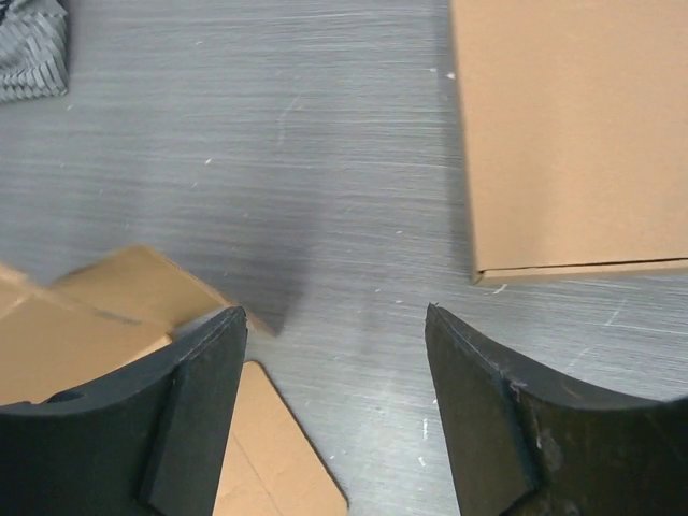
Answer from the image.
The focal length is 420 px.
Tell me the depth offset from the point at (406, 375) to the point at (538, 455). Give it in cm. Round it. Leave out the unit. -30
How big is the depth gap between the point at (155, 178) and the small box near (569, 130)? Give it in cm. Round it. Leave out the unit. 14
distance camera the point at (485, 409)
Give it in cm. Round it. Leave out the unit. 9
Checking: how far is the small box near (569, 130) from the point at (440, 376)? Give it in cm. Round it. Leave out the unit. 27
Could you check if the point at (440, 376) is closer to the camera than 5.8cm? No
